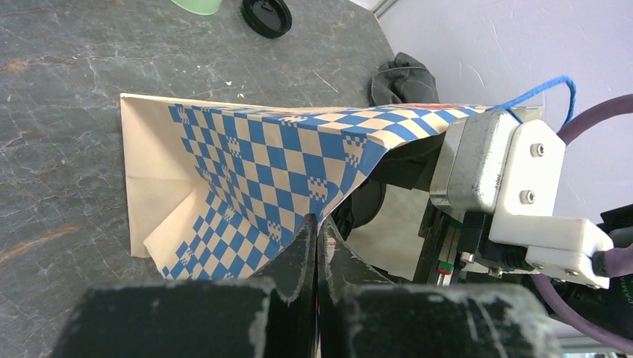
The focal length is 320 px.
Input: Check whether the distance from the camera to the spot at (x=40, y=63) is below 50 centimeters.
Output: Yes
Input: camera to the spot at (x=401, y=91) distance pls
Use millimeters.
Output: Somewhere near 760 millimeters.
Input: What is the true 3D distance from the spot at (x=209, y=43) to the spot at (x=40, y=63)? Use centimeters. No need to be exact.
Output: Close to 21 centimeters.
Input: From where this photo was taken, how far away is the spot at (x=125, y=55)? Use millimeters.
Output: Maybe 382 millimeters.
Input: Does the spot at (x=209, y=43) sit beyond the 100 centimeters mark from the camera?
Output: No
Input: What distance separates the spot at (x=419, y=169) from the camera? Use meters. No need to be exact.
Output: It's roughly 0.22 meters from the lens.
